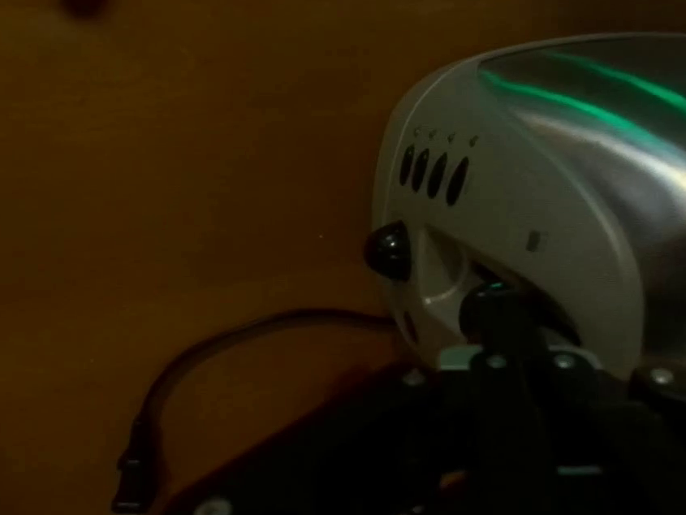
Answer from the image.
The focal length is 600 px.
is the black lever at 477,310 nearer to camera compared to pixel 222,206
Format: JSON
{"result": true}

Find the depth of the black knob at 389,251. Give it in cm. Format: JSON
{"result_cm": 24.4}

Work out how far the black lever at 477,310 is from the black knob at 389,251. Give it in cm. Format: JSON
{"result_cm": 9.2}

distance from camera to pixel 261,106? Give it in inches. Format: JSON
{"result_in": 11.2}

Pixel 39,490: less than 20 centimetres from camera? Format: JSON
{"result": false}

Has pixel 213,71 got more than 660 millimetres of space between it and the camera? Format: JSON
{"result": false}

